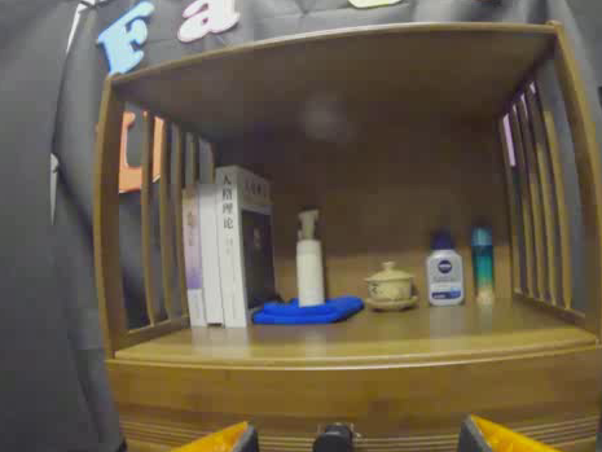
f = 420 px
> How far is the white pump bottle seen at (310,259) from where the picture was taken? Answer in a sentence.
The photo places the white pump bottle seen at (310,259) at a depth of 73.4 cm.
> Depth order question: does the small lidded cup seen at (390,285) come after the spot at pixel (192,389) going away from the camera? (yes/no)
Yes
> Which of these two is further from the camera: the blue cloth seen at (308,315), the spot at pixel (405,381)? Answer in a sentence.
In terms of distance to the camera, between the blue cloth seen at (308,315) and the spot at pixel (405,381) the larger belongs to the blue cloth seen at (308,315).
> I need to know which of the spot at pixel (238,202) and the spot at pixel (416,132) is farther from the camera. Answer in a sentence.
Of the spot at pixel (238,202) and the spot at pixel (416,132), the more distant from the viewpoint is the spot at pixel (416,132).
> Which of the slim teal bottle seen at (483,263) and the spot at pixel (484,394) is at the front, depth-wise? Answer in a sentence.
Out of the slim teal bottle seen at (483,263) and the spot at pixel (484,394), closest to the camera is the spot at pixel (484,394).
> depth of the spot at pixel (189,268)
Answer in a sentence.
The photo places the spot at pixel (189,268) at a depth of 65.7 cm.
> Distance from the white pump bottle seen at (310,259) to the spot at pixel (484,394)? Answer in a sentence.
Taking depth into account, the spot at pixel (484,394) and the white pump bottle seen at (310,259) are 43.6 cm apart.
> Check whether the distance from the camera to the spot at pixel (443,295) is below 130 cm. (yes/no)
Yes
